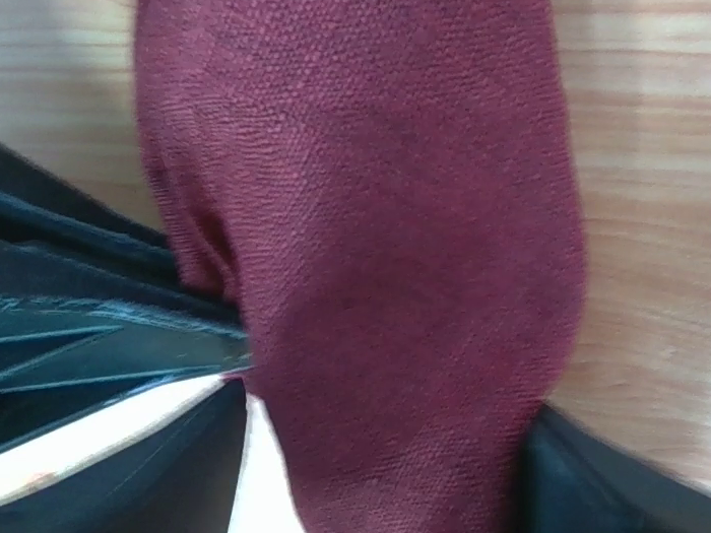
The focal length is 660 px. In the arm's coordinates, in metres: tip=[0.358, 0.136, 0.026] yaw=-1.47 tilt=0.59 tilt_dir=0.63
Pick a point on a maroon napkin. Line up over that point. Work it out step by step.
Maroon napkin: pixel (354, 137)
Where the gripper would land: (373, 396)
Offset right in the picture ≈ 0.005 m (measured in the arm's xy plane; from this camera angle, the point appears left of the landing spot)
Offset up in the picture ≈ 0.060 m
Picture right, in the arm's axes = (cos(yaw), sin(yaw)) = (cos(-1.47), sin(-1.47)) = (0.101, -0.995)
Picture up, in the arm's axes = (-sin(yaw), cos(yaw)) = (0.995, 0.101)
Move = offset right × picture right + offset up × picture up = 0.005 × (0.101, -0.995) + 0.060 × (0.995, 0.101) = (0.060, 0.001) m
Goal = tip + move = (0.358, 0.136) + (0.060, 0.001) = (0.418, 0.137) m
Length of the move = √(0.060² + 0.001²) = 0.060 m
Lined up to begin with (within 0.02 m)? 0.060 ≥ 0.02, so no
